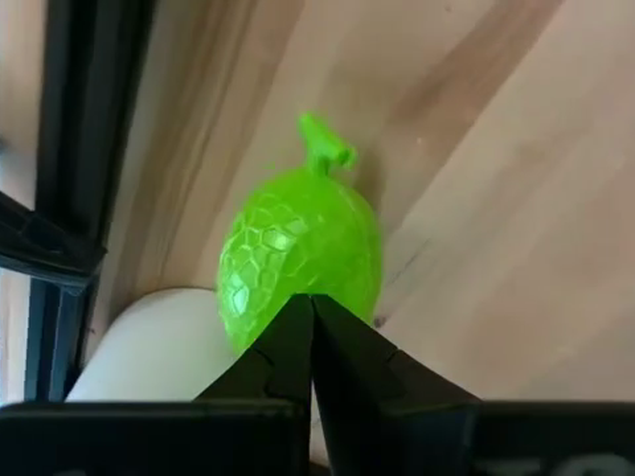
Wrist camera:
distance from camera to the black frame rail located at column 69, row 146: 11.9 centimeters
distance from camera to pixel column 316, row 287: 11.3 centimeters
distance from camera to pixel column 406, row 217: 14.4 centimeters
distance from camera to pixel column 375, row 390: 6.2 centimeters
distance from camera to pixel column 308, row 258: 11.2 centimeters
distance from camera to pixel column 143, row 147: 13.7 centimeters
